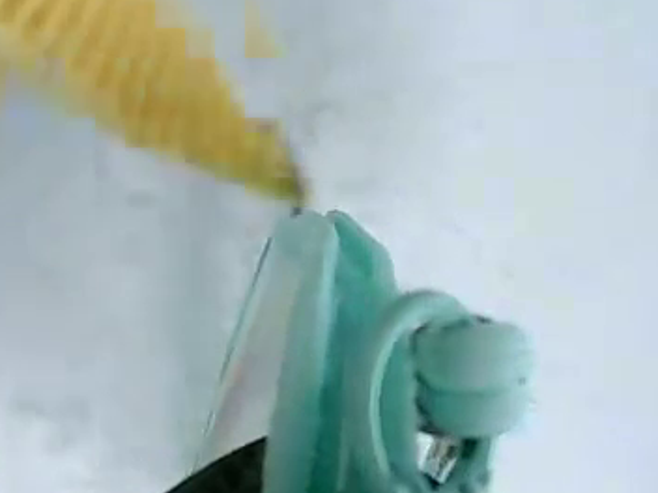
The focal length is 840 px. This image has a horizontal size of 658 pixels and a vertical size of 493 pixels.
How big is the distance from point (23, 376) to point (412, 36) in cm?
20.5

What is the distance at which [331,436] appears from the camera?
0.368 feet

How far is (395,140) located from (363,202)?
3.0 centimetres

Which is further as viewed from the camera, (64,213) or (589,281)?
(589,281)

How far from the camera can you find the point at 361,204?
0.351m

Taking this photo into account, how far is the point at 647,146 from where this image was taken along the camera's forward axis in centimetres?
43.7

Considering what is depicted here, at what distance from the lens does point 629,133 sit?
1.407 feet

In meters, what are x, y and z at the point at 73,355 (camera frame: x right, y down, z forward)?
(-0.089, 0.038, 0.294)

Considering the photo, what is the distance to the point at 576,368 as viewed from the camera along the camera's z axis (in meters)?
0.420

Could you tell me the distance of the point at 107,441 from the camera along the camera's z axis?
0.989ft

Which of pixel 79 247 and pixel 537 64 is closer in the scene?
pixel 79 247

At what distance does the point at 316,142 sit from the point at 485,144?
87mm

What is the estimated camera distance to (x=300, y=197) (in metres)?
0.337

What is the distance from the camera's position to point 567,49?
0.406 metres

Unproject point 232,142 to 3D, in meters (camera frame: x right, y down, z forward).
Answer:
(-0.036, -0.038, 0.322)

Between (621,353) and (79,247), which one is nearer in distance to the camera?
(79,247)

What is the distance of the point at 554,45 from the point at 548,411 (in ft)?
0.577
